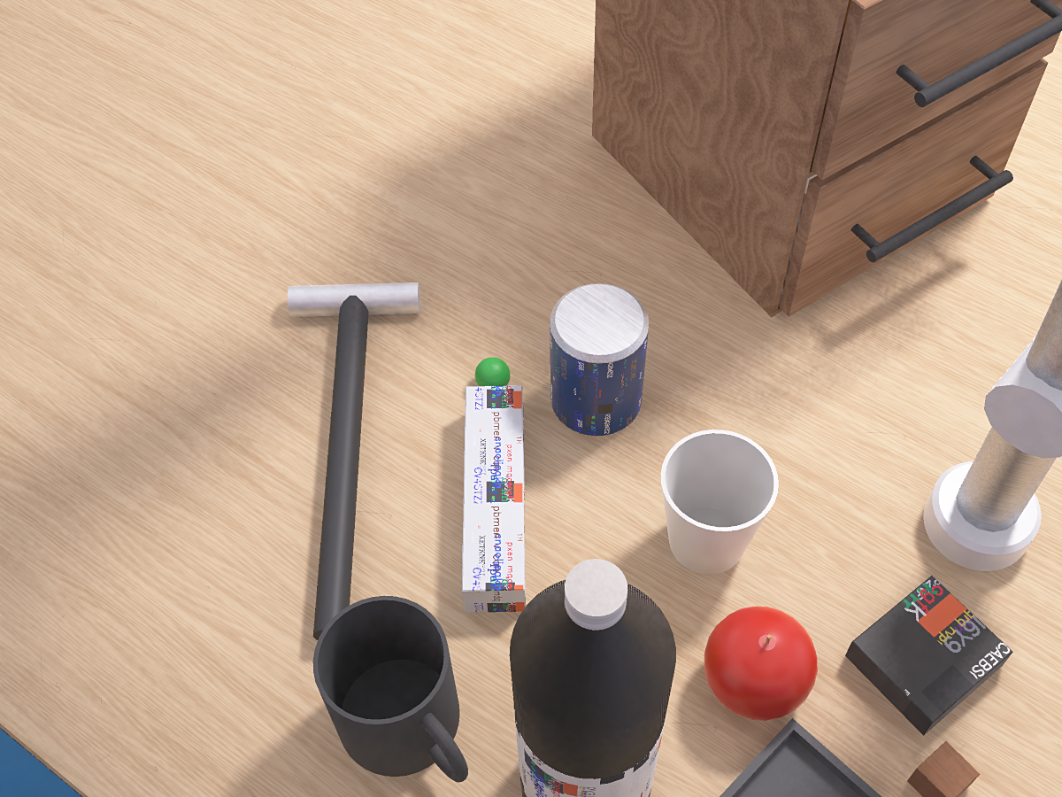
estimated 3D distance, the hammer at pixel (345, 421) to the cup at pixel (715, 497) (centimeters)	29.4
estimated 3D distance, the spot at pixel (512, 485) to the bottle at pixel (590, 685) (centimeters)	33.1
estimated 3D distance, the spot at pixel (903, 160) to the mug at pixel (389, 680) (centimeters)	55.4
estimated 3D distance, the spot at pixel (777, 781) to the spot at pixel (792, 720) (centimeters)	4.2
